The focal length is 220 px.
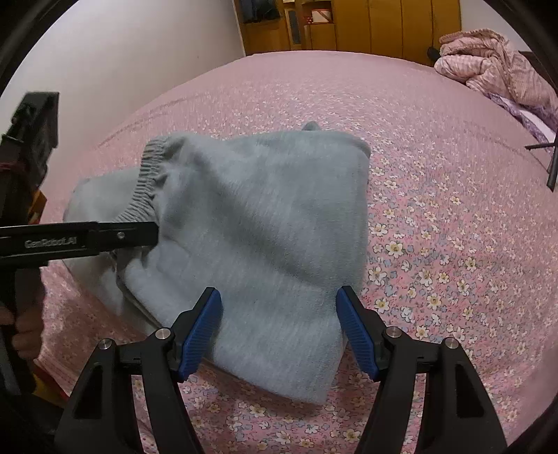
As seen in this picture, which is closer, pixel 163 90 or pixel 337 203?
pixel 337 203

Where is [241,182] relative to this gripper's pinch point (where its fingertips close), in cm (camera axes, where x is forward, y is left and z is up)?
(0.8, 2.6, 7.1)

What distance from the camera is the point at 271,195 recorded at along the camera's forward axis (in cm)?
13.3

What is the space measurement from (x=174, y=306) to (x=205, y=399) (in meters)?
0.063

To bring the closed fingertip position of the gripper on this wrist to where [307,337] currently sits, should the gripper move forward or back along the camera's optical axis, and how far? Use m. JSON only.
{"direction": "back", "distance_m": 0.029}

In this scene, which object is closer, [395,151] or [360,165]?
[360,165]

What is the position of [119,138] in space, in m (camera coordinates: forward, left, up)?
(0.350, 0.364, 0.218)

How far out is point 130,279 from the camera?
0.383 ft

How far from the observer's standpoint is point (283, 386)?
0.288ft

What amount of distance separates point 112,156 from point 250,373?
41.7 centimetres

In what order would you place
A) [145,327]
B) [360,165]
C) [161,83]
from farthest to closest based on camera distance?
[161,83] → [360,165] → [145,327]

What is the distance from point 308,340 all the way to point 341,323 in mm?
19

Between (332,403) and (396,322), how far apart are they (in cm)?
6.0

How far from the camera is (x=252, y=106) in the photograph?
302 mm

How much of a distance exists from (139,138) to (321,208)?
1.246ft

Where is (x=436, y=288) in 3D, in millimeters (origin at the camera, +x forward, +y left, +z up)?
(111, -104, -36)

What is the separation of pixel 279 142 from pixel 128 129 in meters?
0.461

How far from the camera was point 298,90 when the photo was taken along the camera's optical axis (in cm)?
34.5

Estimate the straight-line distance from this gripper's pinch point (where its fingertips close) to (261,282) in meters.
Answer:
0.019

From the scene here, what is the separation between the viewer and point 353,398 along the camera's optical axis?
89 mm

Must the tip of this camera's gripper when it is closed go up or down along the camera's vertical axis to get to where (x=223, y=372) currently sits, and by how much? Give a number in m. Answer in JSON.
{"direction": "down", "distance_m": 0.048}

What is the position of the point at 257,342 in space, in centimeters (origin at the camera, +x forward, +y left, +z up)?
(10.1, 1.1, -5.6)

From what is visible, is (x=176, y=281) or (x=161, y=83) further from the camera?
(x=161, y=83)

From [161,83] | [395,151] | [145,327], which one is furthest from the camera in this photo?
[161,83]

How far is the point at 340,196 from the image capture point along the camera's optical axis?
130 millimetres

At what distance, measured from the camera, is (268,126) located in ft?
0.801

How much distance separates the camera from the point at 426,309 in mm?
106
